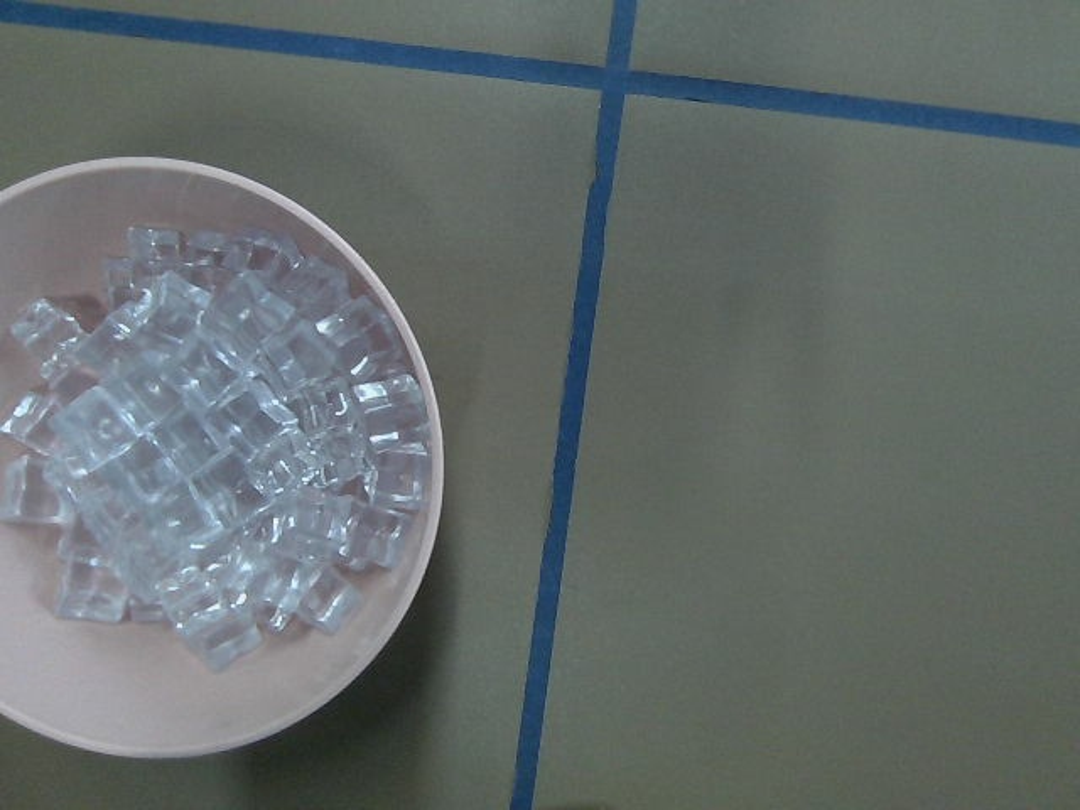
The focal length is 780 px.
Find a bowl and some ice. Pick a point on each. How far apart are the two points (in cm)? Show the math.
Bowl: at (122, 691), depth ≈ 29.7 cm
Ice: at (27, 498), depth ≈ 31.3 cm
Gap in the image plane ≈ 8.5 cm
Depth gap = 31.3 − 29.7 = 1.6 cm
Straight-line distance = √(gap in the image plane² + depth gap²) = √(8.5² + 1.6²) = 8.6 cm
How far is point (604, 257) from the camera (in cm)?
34.9
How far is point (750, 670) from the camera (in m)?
0.359
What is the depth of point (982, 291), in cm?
34.7
